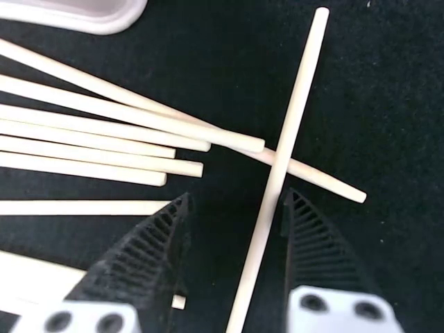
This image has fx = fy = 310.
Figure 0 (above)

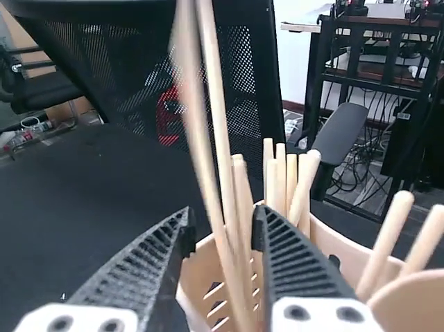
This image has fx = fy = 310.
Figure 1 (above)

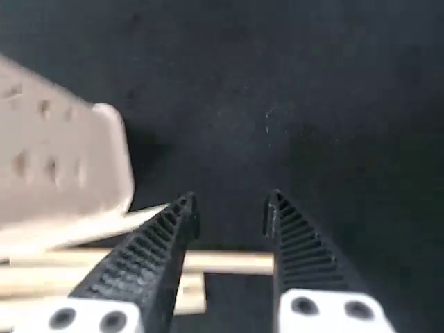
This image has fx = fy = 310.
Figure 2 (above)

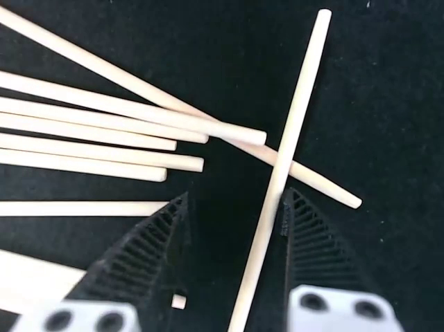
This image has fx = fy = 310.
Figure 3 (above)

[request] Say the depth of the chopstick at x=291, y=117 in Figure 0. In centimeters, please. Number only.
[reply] 12.2
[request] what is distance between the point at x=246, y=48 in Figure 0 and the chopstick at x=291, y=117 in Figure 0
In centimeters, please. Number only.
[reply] 3.3
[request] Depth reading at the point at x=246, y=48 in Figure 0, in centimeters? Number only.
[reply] 12.4
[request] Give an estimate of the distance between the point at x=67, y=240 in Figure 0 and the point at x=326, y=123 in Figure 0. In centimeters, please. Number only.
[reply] 11.5
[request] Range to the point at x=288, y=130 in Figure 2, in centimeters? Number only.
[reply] 17.8
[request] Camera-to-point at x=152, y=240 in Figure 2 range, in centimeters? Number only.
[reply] 10.5
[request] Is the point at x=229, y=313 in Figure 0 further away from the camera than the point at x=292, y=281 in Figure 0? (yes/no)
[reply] yes
